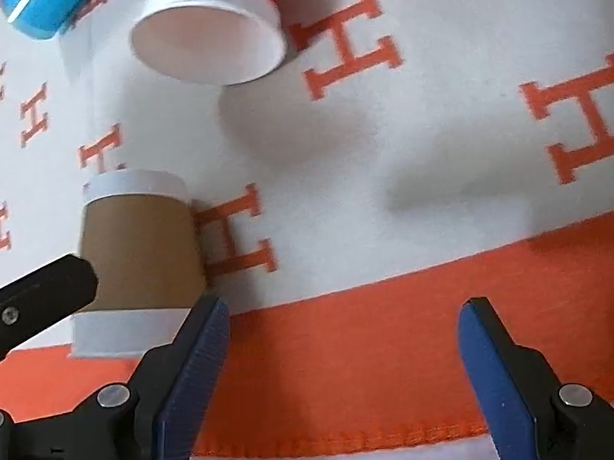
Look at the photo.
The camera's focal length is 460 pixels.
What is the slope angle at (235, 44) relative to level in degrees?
70
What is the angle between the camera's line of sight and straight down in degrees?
27
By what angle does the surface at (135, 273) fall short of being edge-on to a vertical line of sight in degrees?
42
